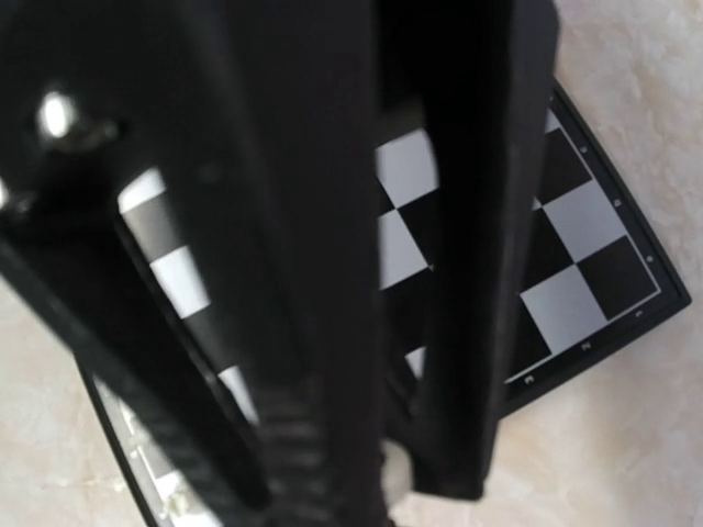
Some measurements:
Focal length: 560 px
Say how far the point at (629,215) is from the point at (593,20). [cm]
approx. 12.8 centimetres

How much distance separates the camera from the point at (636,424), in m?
approx. 0.254 metres

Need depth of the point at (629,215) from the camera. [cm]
approx. 25.9 centimetres

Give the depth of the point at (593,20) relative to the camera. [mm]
approx. 300 millimetres

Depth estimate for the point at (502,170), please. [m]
approx. 0.070 metres

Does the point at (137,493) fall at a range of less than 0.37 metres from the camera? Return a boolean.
true

